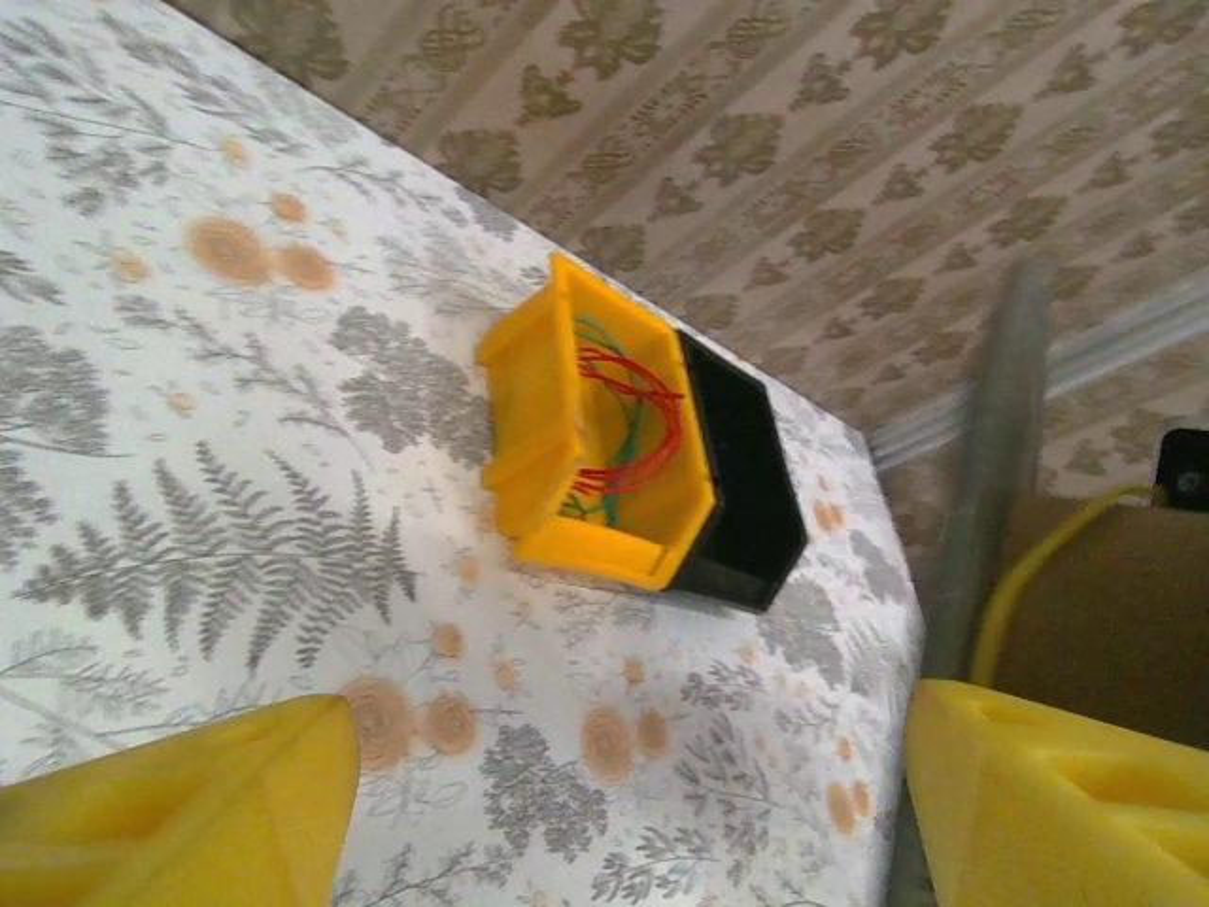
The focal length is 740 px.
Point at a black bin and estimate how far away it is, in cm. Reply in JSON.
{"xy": [745, 552], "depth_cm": 56.4}
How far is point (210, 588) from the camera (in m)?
0.289
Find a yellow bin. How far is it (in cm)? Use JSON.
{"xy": [560, 424], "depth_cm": 39.0}
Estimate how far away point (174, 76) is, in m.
0.385
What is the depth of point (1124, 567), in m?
0.146
